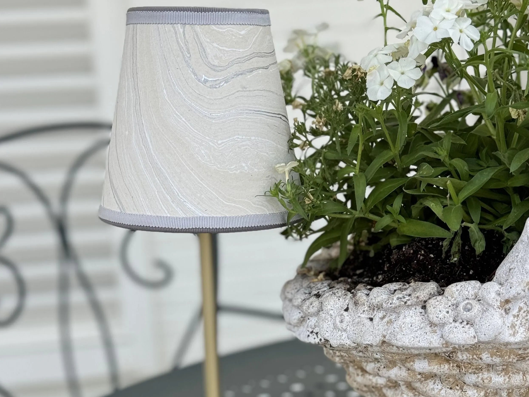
Input: depth of the table lamp
Output: Depth: 0.694 m.
Input: Distance of the white flower cluster at pixel [418, 45] from the lens?
Output: 0.668 m, roughly.
Input: Need depth of point [482, 368] from the camera.
Output: The depth is 0.683 m.
Input: Looking at this photo, what's the depth of point [516, 343]?
Output: Its depth is about 0.658 m.
Input: What's the depth to point [207, 213]?
Output: 0.694 m, roughly.
